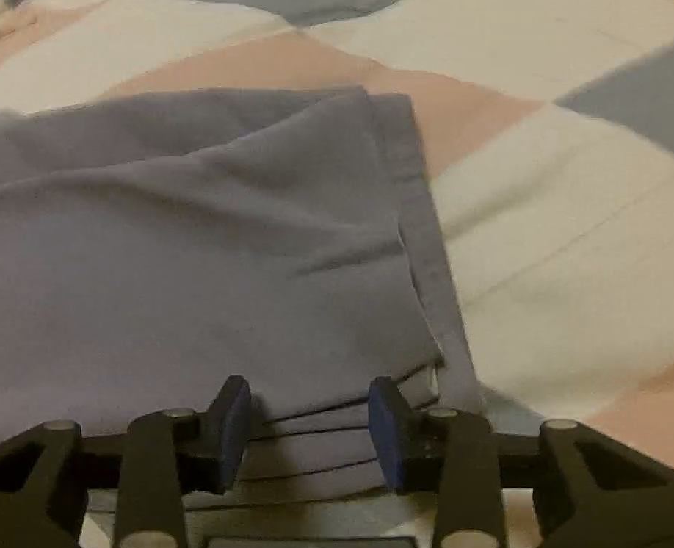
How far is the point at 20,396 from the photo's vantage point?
0.556 ft

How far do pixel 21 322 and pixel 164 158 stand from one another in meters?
0.086

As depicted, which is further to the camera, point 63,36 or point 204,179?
point 63,36

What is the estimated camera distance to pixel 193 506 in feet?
0.481

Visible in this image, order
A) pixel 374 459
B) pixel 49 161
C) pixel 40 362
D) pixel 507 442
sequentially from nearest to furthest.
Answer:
pixel 507 442, pixel 374 459, pixel 40 362, pixel 49 161

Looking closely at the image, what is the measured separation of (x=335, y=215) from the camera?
19.3cm

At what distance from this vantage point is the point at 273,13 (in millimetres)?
273

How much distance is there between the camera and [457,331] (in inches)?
6.97

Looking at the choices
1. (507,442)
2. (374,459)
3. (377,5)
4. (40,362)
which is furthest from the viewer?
(377,5)

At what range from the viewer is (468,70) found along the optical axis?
24.3 centimetres

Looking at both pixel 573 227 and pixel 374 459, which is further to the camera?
pixel 573 227

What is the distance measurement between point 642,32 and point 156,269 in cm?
26.4

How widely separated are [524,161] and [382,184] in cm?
6.4

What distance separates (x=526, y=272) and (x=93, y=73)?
0.243 m

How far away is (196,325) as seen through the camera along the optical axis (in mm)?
183

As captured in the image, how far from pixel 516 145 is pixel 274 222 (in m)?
0.107

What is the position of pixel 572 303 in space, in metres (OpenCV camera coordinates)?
(0.085, 0.011, 0.185)

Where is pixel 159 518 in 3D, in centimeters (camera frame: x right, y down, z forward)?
(-2.2, 3.1, 6.2)

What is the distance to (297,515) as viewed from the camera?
151 millimetres

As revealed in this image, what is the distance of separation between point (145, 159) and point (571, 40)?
0.212m

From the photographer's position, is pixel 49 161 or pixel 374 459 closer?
pixel 374 459

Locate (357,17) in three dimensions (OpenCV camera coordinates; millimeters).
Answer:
(13, -141, 279)

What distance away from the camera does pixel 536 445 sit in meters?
0.089
